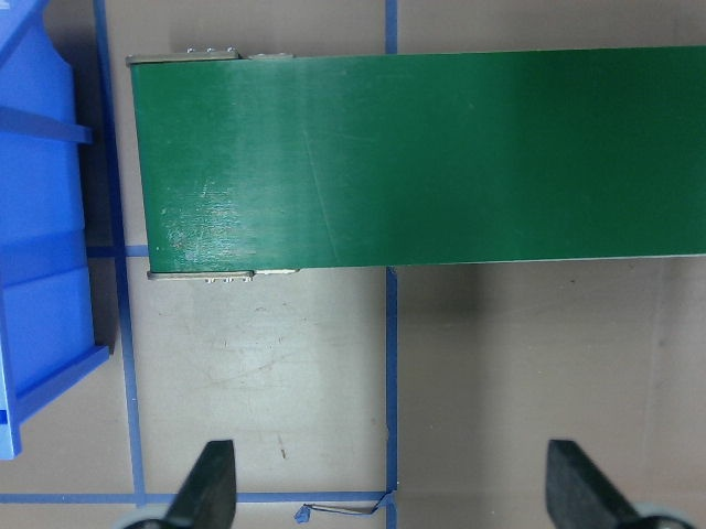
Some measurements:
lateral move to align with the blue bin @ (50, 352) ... Left 9.7 inches
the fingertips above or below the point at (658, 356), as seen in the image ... Below
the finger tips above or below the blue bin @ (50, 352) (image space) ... Below
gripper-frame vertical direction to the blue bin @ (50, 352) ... Down
